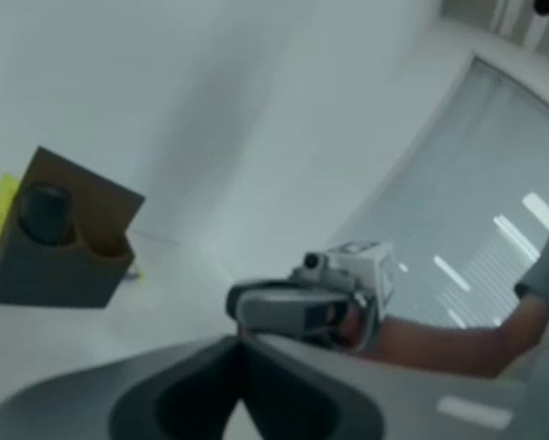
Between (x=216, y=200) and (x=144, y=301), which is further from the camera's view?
(x=216, y=200)

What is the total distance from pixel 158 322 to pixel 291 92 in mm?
638

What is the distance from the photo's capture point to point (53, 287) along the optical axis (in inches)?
6.99

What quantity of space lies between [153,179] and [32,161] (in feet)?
1.043

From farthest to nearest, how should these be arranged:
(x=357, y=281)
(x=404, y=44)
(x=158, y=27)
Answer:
(x=404, y=44)
(x=158, y=27)
(x=357, y=281)

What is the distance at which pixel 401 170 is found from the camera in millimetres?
826

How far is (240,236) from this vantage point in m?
0.896

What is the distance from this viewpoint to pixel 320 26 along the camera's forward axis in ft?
1.627

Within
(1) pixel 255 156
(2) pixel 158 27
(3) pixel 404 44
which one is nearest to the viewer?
(2) pixel 158 27

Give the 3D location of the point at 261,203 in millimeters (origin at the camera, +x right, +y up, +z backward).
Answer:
(-47, 62, -849)

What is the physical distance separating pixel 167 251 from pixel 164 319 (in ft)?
0.863

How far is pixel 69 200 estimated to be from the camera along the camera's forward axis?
0.504 ft

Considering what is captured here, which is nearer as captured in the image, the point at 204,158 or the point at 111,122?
the point at 111,122

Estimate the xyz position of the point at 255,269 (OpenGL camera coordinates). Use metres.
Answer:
(-0.070, -0.191, -0.857)

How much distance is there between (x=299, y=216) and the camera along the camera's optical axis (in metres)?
0.863

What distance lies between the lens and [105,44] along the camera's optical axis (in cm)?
23.4

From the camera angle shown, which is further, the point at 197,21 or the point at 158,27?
the point at 197,21

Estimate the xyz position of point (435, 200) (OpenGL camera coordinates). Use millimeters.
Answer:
(591, 72, -762)

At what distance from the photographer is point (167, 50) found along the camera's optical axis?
30.8 cm

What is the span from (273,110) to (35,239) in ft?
1.922

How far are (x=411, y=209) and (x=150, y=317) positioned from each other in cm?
86.2

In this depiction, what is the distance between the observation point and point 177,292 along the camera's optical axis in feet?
1.525

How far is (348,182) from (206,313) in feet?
2.203
